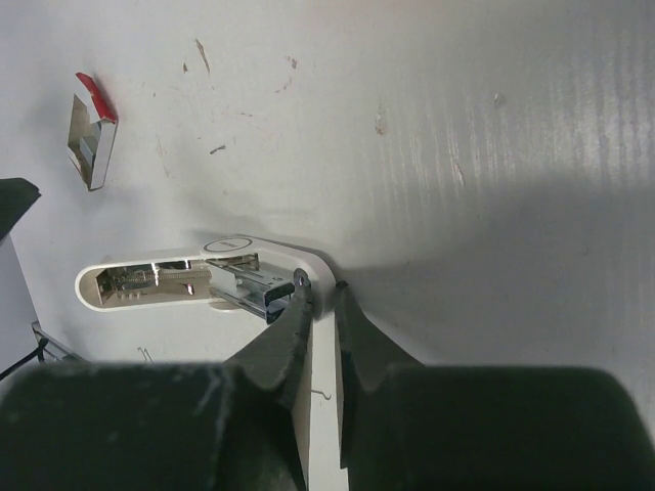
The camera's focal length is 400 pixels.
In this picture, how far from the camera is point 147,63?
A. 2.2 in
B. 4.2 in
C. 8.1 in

C

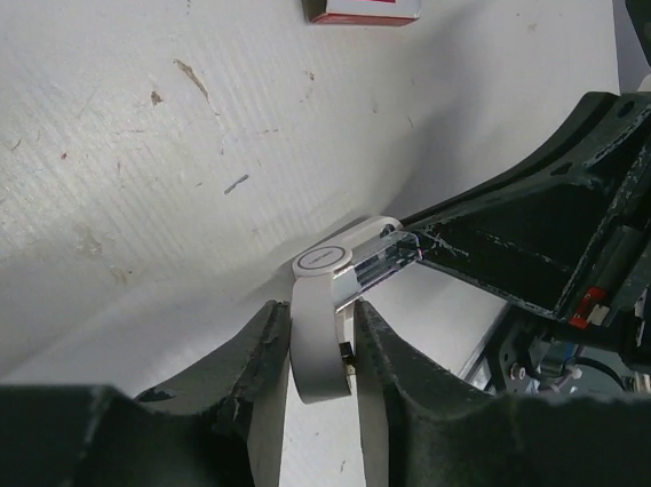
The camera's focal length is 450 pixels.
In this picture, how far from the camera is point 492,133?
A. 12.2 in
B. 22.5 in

A

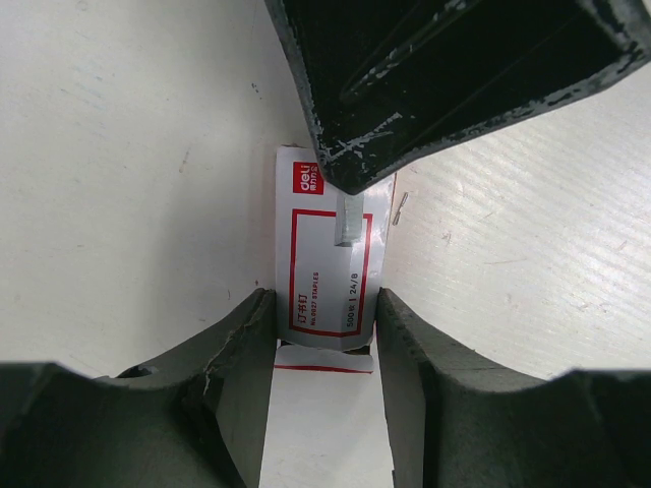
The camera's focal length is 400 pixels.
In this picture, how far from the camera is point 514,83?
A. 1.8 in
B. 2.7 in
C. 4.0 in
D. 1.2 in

B

